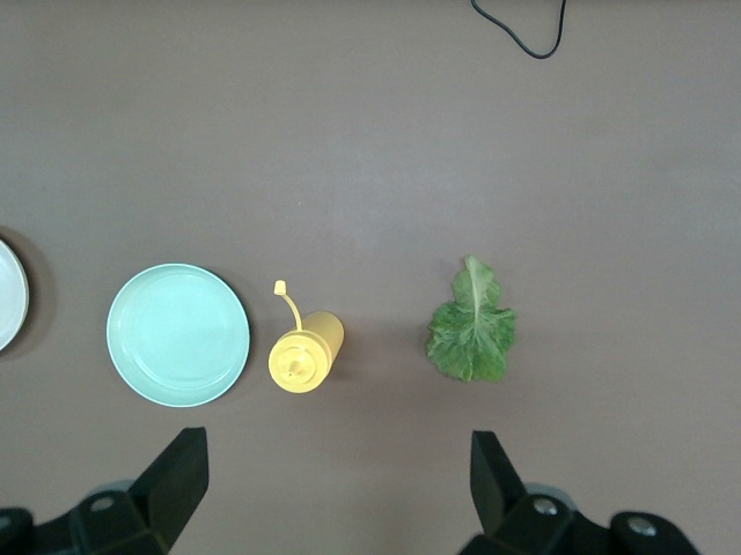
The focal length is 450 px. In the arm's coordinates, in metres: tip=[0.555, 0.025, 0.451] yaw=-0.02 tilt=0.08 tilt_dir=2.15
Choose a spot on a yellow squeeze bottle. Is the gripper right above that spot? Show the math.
Yellow squeeze bottle: at (302, 357)
Going straight down, the gripper lands at: (378, 307)
Offset right in the picture: about -0.071 m
Offset up in the picture: about -0.031 m
Picture right, in the arm's axes = (cos(yaw), sin(yaw)) = (cos(-0.02), sin(-0.02)) = (1.000, -0.020)
Picture up, in the arm's axes = (-sin(yaw), cos(yaw)) = (0.020, 1.000)
Move = offset right * picture right + offset up * picture up = -0.071 * (1.000, -0.020) + (-0.031) * (0.020, 1.000) = (-0.072, -0.030) m
Goal = tip + move = (0.555, 0.025) + (-0.072, -0.030) = (0.483, -0.005) m
Length of the move = sqrt((-0.072)^2 + (-0.030)^2) = 0.078 m
Lined up (within 0.02 m)? 0.078 >= 0.02, so no
